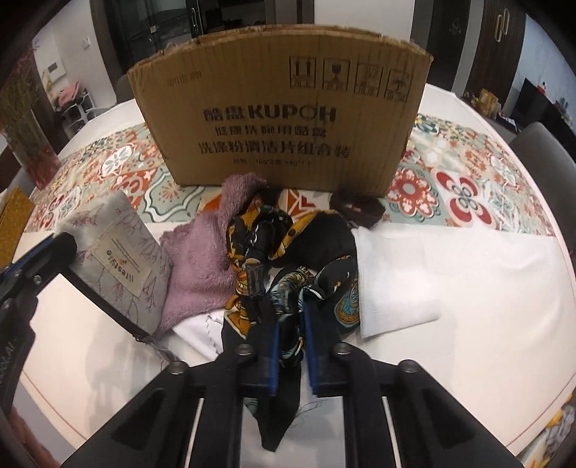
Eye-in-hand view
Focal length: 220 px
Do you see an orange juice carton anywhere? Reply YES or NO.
NO.

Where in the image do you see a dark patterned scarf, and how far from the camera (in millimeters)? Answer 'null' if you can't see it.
x=288, y=252, 154 mm

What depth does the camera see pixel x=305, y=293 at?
126 mm.

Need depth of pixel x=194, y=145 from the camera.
174 mm.

